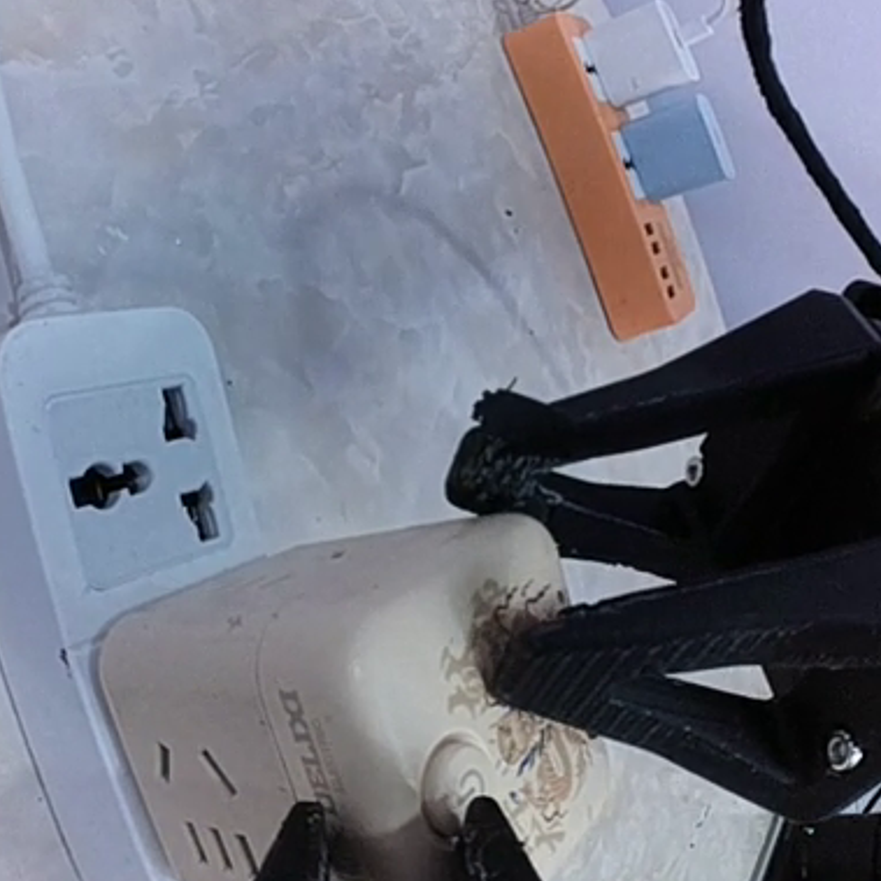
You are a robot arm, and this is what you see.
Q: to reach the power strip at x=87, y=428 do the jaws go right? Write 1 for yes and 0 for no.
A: 0
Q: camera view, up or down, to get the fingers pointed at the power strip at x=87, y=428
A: Needs to go up.
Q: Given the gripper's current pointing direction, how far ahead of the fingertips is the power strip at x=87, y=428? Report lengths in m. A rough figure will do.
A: 0.06 m along the approach axis.
